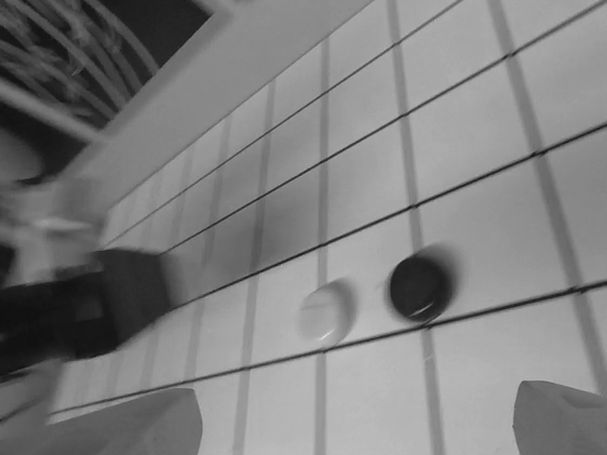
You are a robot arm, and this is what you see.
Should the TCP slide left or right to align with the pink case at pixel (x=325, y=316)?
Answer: left
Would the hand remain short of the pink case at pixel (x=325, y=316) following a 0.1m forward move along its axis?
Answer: yes
